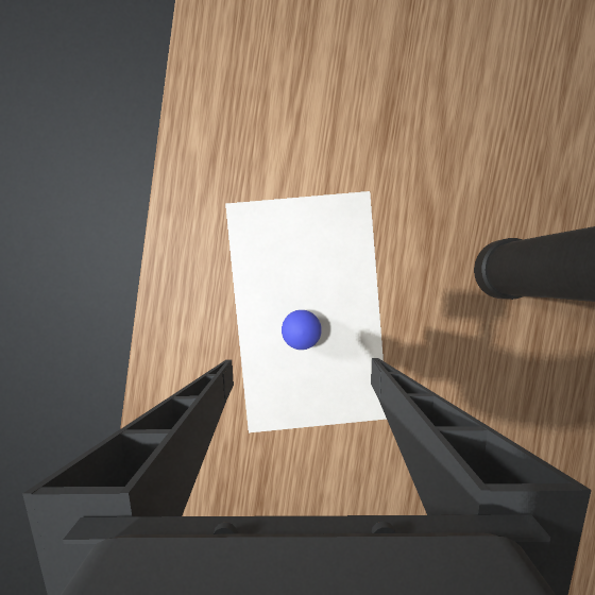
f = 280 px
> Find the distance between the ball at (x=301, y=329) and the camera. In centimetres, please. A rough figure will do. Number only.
37
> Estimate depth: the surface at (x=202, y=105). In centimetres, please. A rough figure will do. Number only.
41
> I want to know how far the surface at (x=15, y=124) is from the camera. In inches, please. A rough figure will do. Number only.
47
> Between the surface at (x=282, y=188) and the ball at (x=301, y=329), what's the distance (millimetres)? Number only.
212
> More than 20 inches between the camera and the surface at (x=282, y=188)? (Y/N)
N
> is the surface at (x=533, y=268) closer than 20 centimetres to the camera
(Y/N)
N
